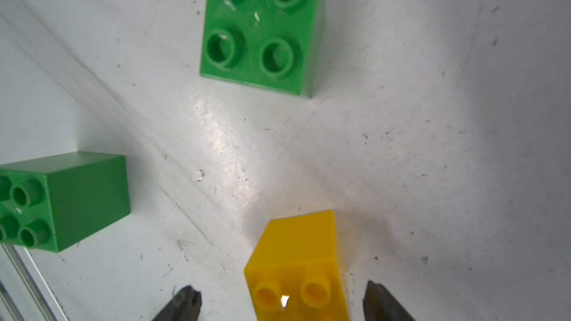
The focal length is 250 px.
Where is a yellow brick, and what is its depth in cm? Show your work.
Location: (300, 282)
Endpoints: (250, 295), (341, 281)
Size in pixels = √((341 - 250)² + (295 - 281)²) = 92 px
Actual size ≈ 3.0 cm
Depth = focal length × actual size / size in pixels = 250 × 3.0 / 92 = 8.2 cm
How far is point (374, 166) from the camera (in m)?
0.106
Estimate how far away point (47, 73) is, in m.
0.129
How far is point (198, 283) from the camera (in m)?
0.135
